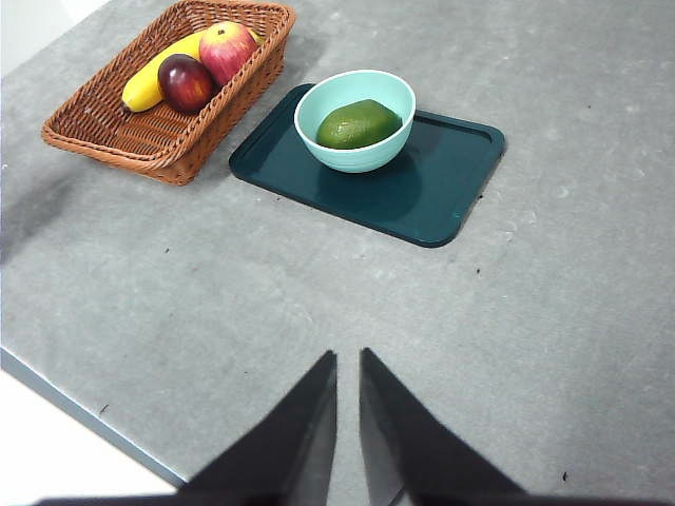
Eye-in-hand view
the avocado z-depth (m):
0.47
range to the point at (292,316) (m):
0.41
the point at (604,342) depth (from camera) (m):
0.36
